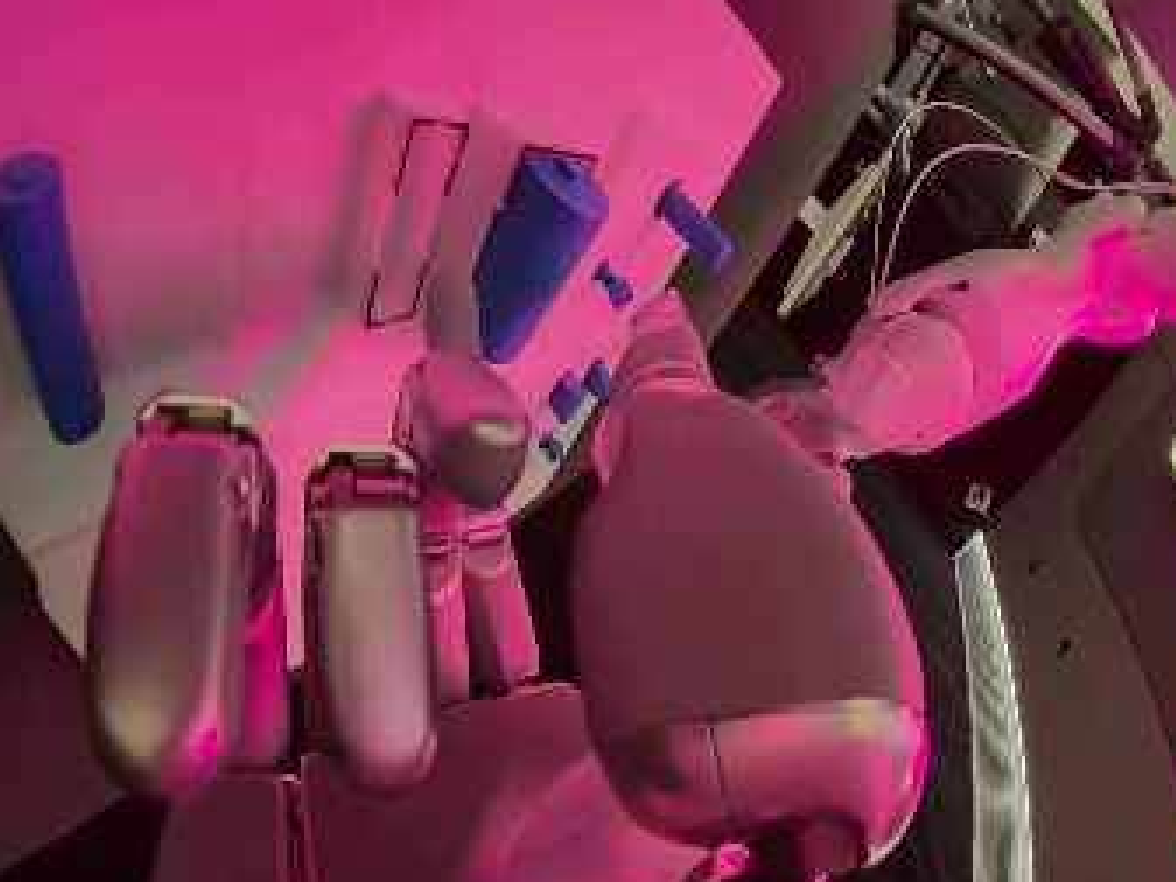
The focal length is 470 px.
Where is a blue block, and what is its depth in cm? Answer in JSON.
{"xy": [540, 243], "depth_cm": 13.7}
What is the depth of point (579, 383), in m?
0.30
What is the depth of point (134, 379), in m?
0.09
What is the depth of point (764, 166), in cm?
35.7
